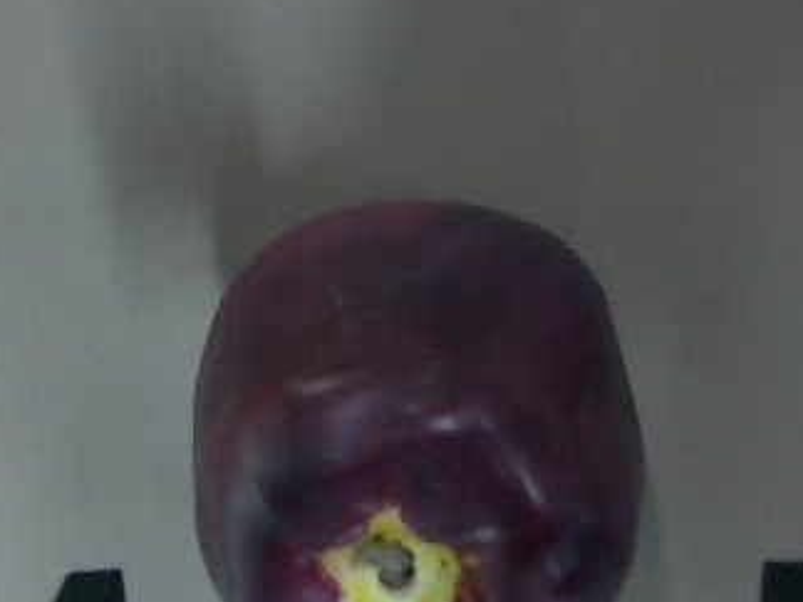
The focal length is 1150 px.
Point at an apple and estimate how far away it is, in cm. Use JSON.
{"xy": [422, 459], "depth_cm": 15.1}
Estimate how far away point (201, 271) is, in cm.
22.3
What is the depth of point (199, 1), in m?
0.213
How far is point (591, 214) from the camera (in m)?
0.217
